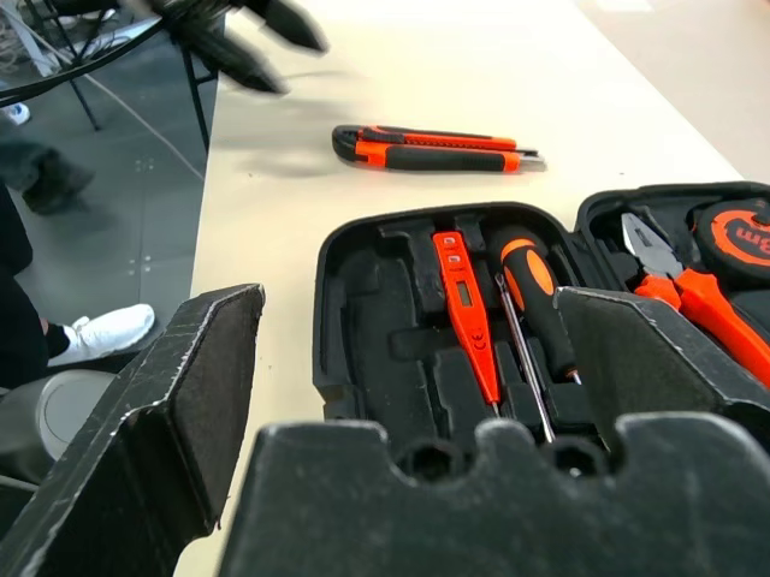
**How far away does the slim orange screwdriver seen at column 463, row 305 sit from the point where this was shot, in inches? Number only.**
9.6

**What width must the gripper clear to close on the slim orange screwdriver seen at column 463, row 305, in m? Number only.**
0.018

